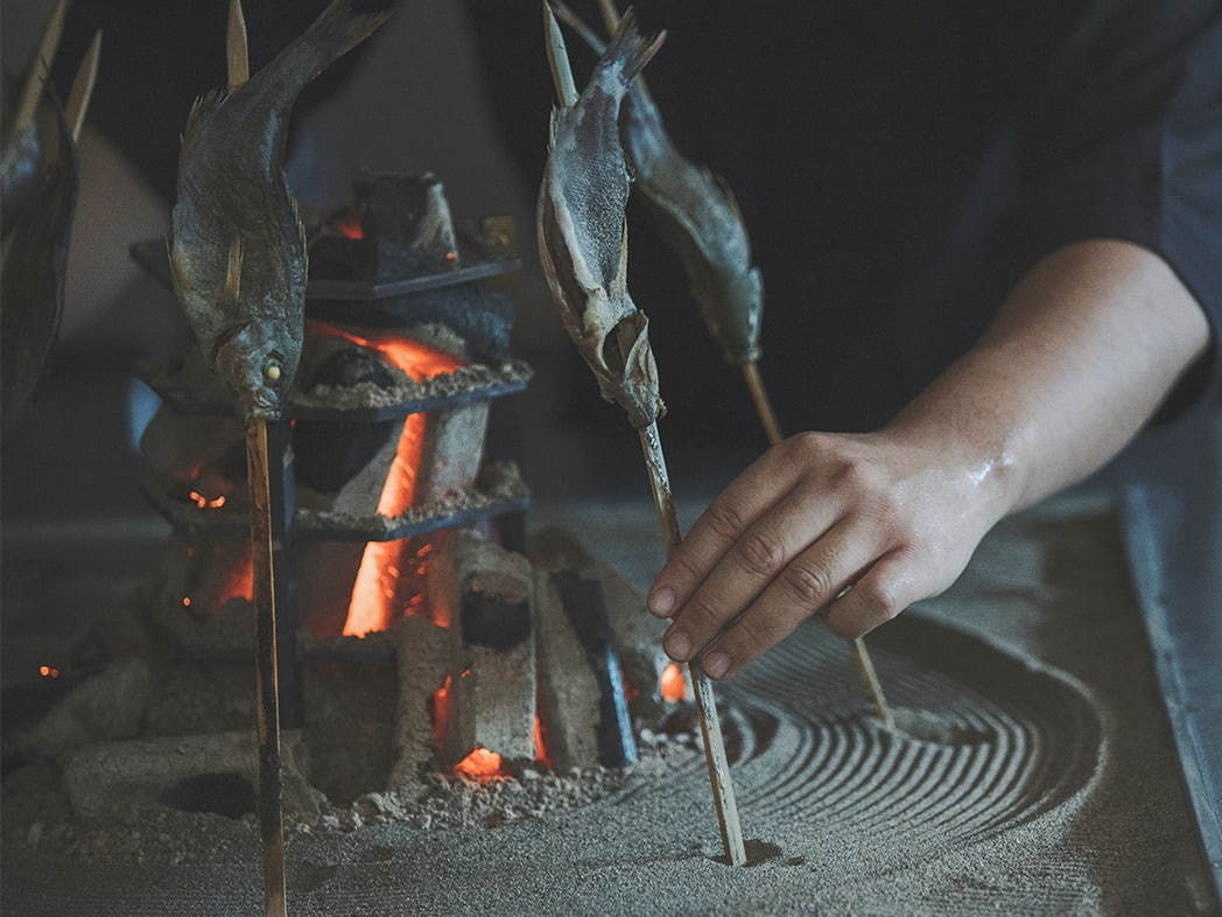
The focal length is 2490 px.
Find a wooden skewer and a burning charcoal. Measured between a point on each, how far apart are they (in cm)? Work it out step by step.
Wooden skewer: at (695, 673), depth ≈ 126.8 cm
Burning charcoal: at (181, 774), depth ≈ 133.7 cm
Gap in the image plane ≈ 28.4 cm
Depth gap = 133.7 − 126.8 = 6.9 cm
Distance = √(gap in the image plane² + depth gap²) = √(28.4² + 6.9²) = 29.2 cm
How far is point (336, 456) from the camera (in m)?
1.34
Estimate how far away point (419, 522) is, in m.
1.35
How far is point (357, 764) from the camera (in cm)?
137.0
